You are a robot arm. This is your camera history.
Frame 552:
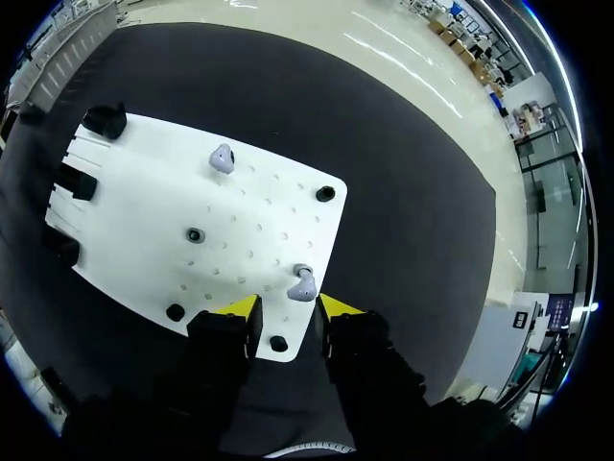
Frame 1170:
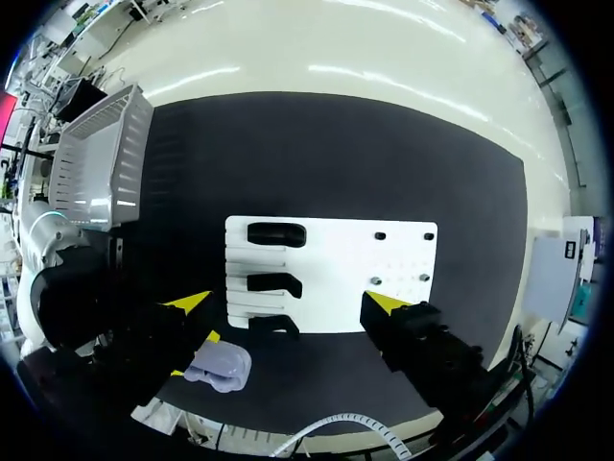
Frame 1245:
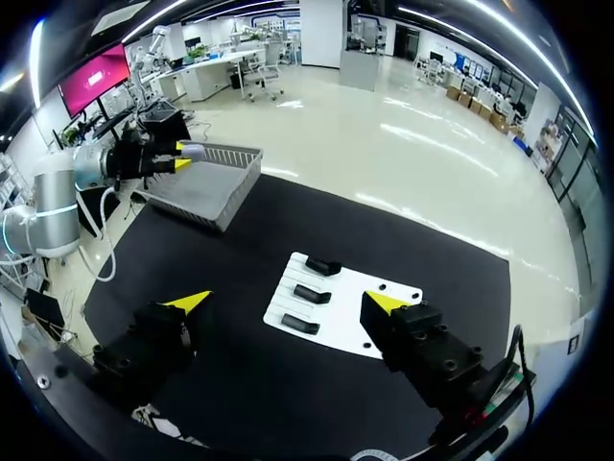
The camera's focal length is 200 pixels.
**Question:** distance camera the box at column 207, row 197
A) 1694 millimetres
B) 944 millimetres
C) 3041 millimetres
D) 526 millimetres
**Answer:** D) 526 millimetres

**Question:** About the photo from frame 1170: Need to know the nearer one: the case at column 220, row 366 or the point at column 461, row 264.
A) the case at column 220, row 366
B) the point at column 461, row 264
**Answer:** A) the case at column 220, row 366

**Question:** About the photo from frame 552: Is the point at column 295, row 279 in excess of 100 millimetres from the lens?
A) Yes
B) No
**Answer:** A) Yes

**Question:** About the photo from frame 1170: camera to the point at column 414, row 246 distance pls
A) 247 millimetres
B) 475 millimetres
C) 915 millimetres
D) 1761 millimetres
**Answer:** A) 247 millimetres

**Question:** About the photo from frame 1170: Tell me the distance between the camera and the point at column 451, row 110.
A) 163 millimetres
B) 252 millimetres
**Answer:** B) 252 millimetres

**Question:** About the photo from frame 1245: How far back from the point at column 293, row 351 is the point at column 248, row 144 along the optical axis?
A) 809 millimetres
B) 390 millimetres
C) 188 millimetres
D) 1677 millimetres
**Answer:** D) 1677 millimetres

